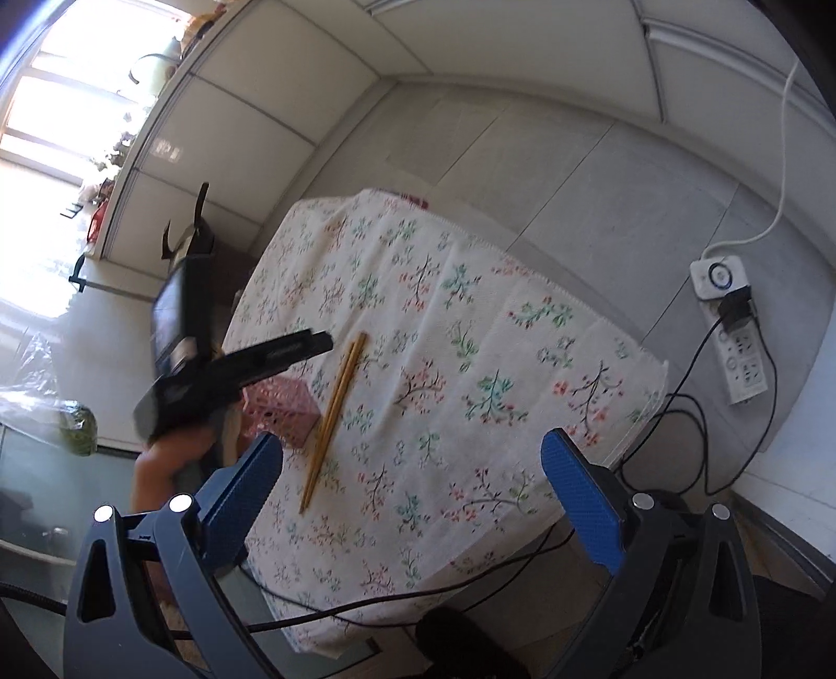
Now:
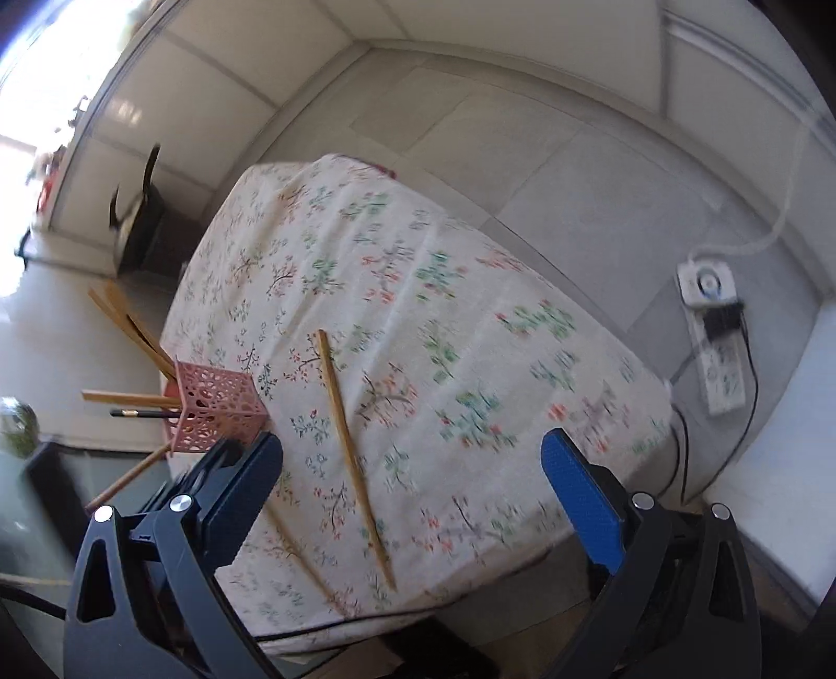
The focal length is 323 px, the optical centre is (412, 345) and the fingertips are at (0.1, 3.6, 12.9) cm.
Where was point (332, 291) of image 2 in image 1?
[374, 304]
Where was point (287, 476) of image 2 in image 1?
[335, 466]
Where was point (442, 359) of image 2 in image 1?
[465, 352]
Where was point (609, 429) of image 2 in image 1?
[607, 400]
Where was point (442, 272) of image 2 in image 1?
[463, 282]
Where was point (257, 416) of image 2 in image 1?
[310, 415]
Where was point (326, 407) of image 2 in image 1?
[370, 401]
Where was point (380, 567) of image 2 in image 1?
[413, 543]
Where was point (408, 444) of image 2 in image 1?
[438, 426]
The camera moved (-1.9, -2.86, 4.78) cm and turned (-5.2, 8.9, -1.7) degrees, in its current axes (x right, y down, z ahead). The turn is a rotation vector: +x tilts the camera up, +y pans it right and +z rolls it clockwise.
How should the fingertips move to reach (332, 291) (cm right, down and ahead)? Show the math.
Same point in image 1: (374, 304)
Lens distortion: too large to triangulate
Depth ~ 30.1 cm
Right of the camera ~ -7.8 cm
Down from the camera ~ -5.2 cm
From the fingertips = (right, down, depth) - fingertips = (-7.8, -5.2, 30.1) - (0.1, 3.6, 12.9) = (-7.9, -8.8, 17.2) cm
Would closing now pinch that exact spot? no
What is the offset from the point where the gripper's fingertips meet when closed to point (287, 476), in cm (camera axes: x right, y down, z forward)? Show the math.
Same point in image 1: (335, 466)
Lens distortion: too large to triangulate
Depth ~ 29.4 cm
Right of the camera ~ -12.8 cm
Down from the camera ~ 13.4 cm
From the fingertips = (right, down, depth) - fingertips = (-12.8, 13.4, 29.4) - (0.1, 3.6, 12.9) = (-12.9, 9.8, 16.5) cm
Would closing now pinch that exact spot? no
